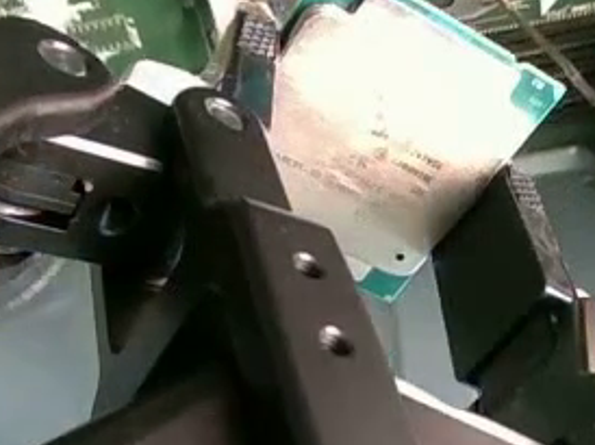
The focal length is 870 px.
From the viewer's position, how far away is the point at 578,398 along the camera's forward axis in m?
0.10

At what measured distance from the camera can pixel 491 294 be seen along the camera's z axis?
0.466ft

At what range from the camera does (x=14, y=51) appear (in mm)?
103

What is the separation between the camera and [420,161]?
0.15 meters

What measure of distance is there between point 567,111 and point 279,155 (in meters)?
0.18

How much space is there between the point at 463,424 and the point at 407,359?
150mm

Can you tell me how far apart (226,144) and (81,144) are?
1.8cm

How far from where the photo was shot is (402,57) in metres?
0.14

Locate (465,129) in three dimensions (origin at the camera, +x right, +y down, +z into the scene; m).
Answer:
(0.029, -0.016, 0.150)

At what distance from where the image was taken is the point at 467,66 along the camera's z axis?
0.473ft

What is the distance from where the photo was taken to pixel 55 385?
0.26 meters

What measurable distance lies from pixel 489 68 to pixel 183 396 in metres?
0.09

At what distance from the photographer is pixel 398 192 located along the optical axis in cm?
15.7

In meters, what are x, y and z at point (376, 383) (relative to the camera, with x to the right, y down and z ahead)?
(0.007, 0.015, 0.079)

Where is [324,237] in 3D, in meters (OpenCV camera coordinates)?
(0.003, 0.002, 0.096)

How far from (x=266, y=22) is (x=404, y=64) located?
2.4 cm

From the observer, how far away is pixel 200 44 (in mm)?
290
